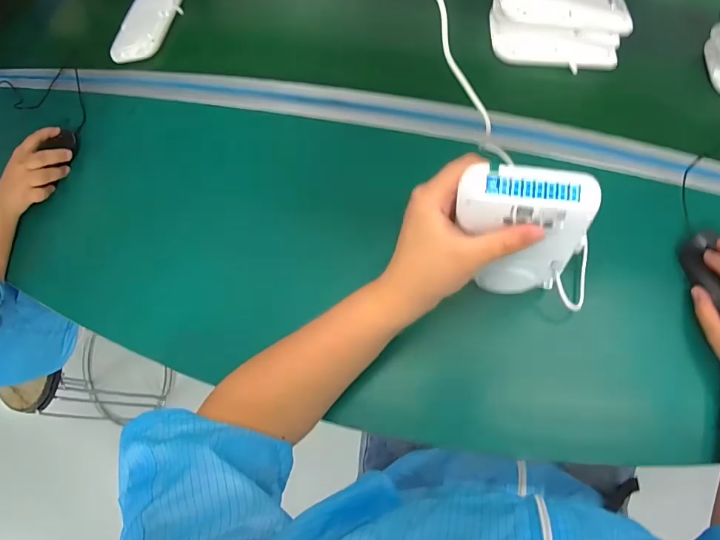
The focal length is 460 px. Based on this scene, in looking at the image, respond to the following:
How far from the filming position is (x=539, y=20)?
1.306ft

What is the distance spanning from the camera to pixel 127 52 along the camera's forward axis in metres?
0.57

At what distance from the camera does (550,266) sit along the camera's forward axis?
33.9 centimetres

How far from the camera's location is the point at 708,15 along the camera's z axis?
1.483ft

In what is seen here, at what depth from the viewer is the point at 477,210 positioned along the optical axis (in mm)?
285

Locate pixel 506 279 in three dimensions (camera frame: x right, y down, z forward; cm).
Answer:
(12.1, 0.9, 36.6)

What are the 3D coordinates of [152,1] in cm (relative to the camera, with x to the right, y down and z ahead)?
(-35.8, -39.6, 57.8)

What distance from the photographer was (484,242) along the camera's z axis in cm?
29.0

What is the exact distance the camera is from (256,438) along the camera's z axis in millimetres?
327

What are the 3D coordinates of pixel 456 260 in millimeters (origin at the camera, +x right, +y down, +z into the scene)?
(64, -6, 300)

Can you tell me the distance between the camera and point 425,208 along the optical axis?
309 millimetres

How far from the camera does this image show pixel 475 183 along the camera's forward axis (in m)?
0.28
